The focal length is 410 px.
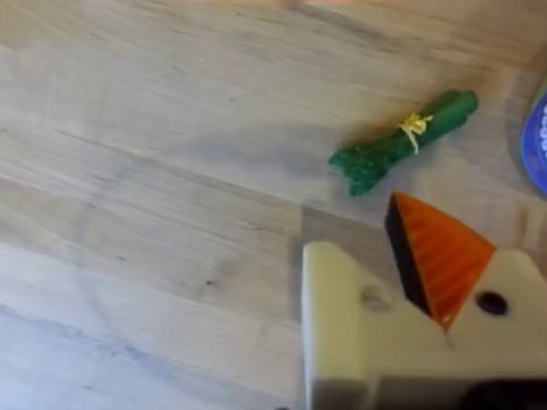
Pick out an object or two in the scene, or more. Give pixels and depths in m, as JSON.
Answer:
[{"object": "green vegetable", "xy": [405, 141], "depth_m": 0.300}]

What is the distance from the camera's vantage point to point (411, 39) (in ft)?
1.03

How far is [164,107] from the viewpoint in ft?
1.06

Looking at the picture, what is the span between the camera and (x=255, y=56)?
0.32 metres

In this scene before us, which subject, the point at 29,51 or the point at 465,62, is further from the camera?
the point at 29,51

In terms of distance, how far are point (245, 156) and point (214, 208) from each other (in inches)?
1.80

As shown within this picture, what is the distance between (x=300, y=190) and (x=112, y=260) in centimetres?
15.1

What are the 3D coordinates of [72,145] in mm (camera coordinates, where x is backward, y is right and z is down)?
(-326, -155, -46)

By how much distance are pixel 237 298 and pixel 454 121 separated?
20.4cm

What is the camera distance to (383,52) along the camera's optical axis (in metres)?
0.31

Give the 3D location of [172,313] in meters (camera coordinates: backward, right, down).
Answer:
(-0.310, -0.075, 0.081)

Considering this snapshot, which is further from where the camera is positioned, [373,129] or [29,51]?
[29,51]

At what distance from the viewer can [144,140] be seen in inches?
12.67

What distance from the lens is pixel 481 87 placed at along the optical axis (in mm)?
307

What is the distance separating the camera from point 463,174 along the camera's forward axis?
0.30m

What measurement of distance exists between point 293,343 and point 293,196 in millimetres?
108

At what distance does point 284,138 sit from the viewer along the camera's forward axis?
314mm
